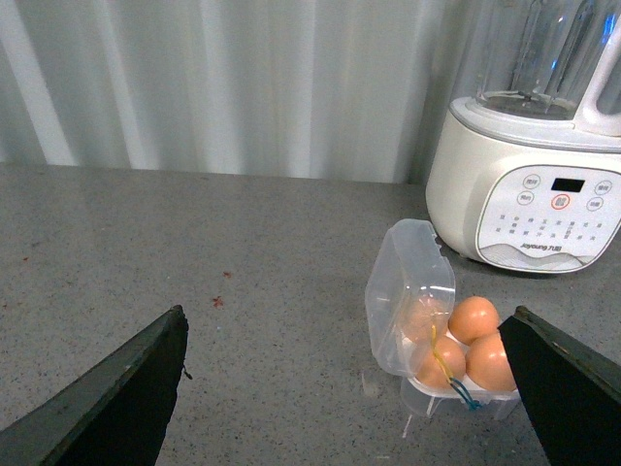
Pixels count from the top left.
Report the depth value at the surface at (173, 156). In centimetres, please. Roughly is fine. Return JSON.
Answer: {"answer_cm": 69}
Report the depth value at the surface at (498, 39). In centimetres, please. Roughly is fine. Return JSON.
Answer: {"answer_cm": 45}
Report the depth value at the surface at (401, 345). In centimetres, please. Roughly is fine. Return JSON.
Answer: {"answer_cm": 28}
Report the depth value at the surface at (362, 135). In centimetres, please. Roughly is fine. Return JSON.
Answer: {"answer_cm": 65}
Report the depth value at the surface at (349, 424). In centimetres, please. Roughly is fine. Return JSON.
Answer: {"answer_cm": 30}
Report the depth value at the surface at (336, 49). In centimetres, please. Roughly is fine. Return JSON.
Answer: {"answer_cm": 59}
